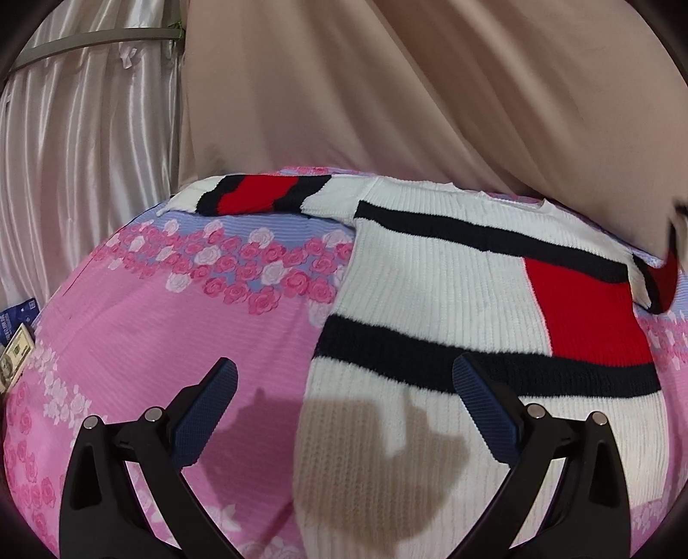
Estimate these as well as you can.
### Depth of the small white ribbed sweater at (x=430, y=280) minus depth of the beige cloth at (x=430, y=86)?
-66 millimeters.

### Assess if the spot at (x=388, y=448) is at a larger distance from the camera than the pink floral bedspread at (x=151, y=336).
No.

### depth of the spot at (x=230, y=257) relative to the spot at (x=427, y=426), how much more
153 millimeters.

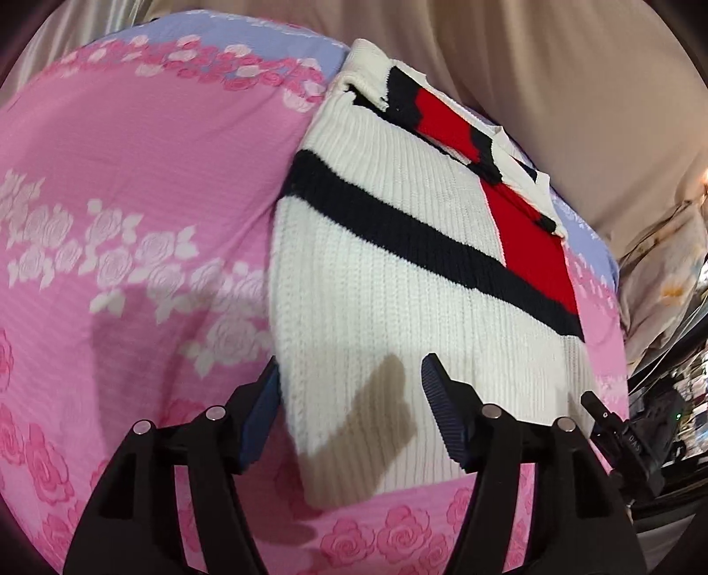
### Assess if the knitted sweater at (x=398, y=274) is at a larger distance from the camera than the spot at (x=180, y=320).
Yes.

